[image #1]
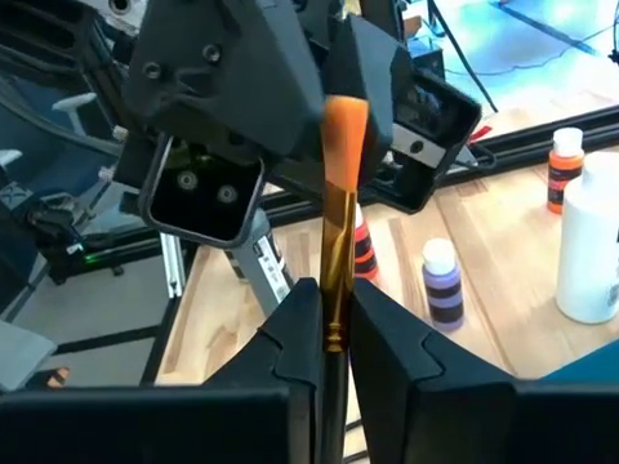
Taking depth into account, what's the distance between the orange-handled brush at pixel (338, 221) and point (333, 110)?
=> Somewhere around 1.0 inches.
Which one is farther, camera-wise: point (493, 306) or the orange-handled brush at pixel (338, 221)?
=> Point (493, 306) is the farther one.
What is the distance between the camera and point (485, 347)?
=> 15.8 inches or so.
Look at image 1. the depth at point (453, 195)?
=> The camera is 23.4 inches from point (453, 195).
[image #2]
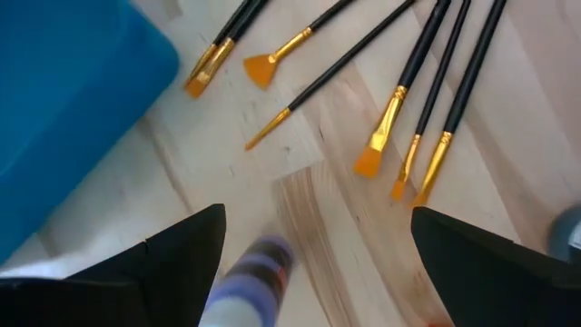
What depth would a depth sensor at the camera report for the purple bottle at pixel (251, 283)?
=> About 5.2 inches from the camera.
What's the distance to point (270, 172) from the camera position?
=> 7.6 inches, roughly.
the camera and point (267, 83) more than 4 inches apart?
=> Yes.
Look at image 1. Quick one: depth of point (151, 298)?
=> Close to 76.4 inches.
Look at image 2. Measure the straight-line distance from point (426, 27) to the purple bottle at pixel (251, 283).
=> About 6.8 inches.
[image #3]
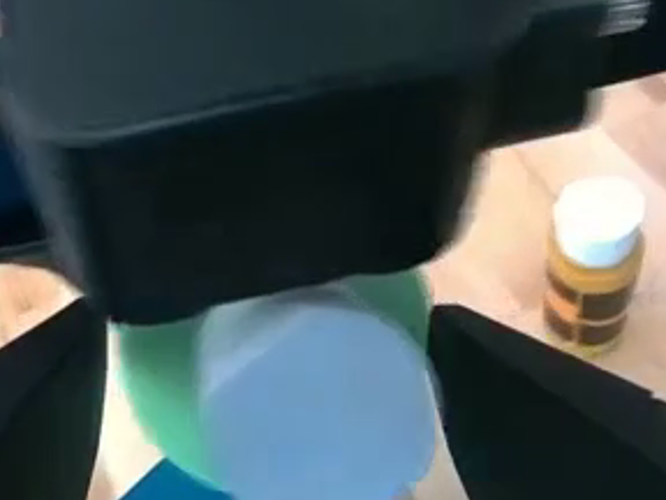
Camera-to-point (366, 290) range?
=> Roughly 3.6 inches.
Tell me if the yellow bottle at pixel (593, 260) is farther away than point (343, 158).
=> Yes.
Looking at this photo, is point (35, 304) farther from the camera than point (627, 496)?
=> Yes.
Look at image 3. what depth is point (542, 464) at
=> 3.3 inches or so.
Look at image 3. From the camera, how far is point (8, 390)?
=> Depth: 2.9 inches.
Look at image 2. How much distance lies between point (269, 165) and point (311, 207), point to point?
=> Close to 1.5 inches.
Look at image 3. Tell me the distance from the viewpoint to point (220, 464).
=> It's 3.6 inches away.
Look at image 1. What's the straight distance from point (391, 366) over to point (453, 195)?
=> Around 22.2 inches.
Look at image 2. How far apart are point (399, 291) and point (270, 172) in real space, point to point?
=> ~4.4 inches
